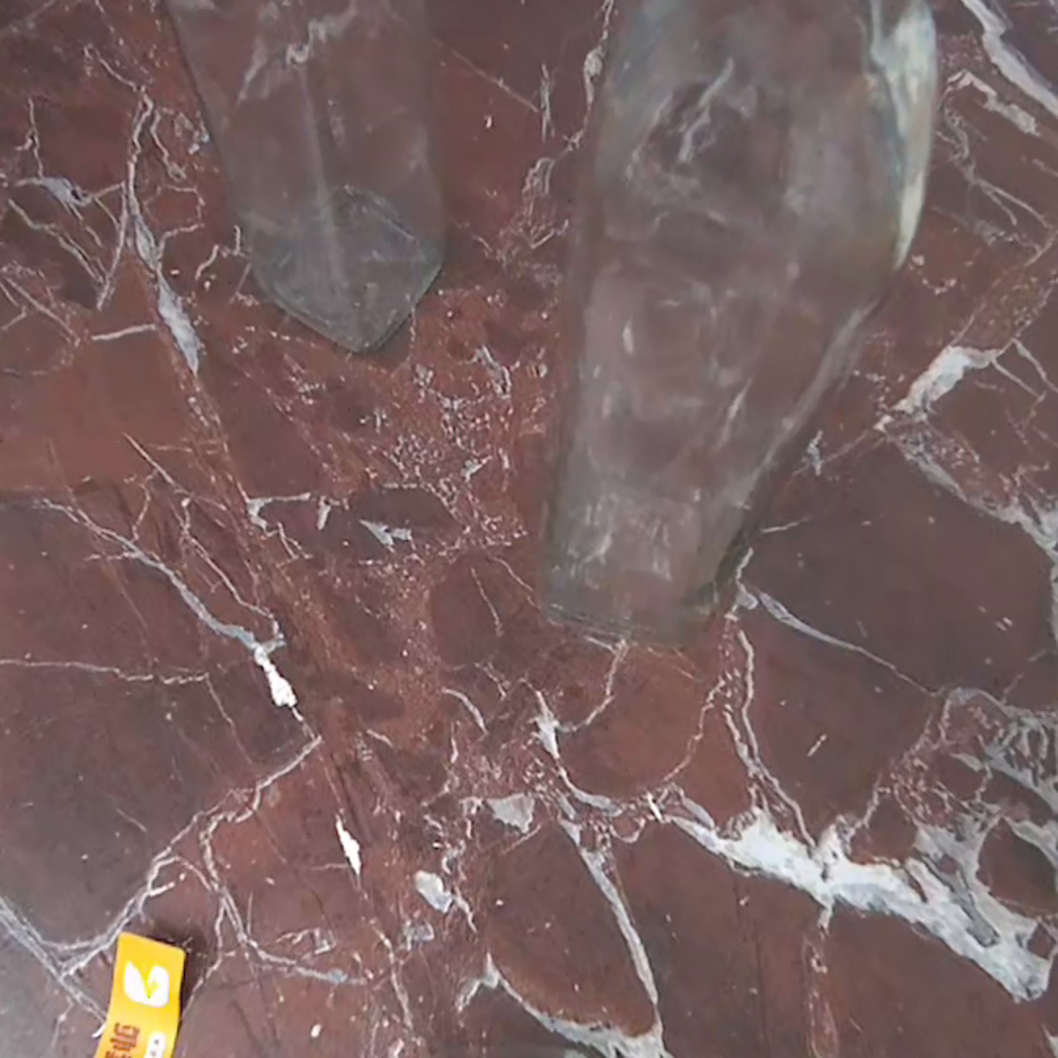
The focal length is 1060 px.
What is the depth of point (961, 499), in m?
0.354
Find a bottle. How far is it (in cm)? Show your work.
Pixel: (758, 129)
Endpoints: (604, 78), (927, 159)
Apparent size = √((927 - 604)² + (159 - 78)²) = 333 px
Actual size ≈ 5.0 cm
Depth = focal length · actual size / apparent size = 1060 · 5.0 / 333 = 15.9 cm
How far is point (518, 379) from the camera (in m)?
0.367
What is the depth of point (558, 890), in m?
0.311
